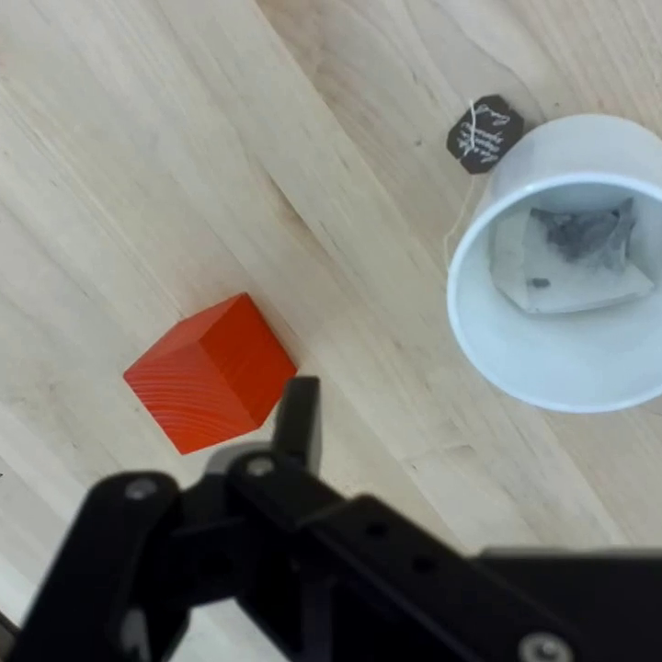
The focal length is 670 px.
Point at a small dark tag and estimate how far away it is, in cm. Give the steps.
Position in the image: (478, 145)
Opposite edges: (459, 159), (511, 107)
Span in pixels = sqrt((511 - 459)**2 + (159 - 107)**2) = 74 px
Real span ~ 2.8 cm
Depth = focal length * real span / span in pixels = 670 * 2.8 / 74 = 25.4 cm
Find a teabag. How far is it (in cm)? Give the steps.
Position in the image: (564, 269)
Opposite edges: (565, 212), (575, 311)
Span in pixels = sqrt((575 - 565)**2 + (311 - 212)**2) = 100 px
Real span ~ 3.9 cm
Depth = focal length * real span / span in pixels = 670 * 3.9 / 100 = 26.1 cm
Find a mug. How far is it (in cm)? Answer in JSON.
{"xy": [597, 359], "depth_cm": 22.7}
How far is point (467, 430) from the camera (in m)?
0.34
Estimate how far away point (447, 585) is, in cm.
8.1
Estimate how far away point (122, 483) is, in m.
0.11
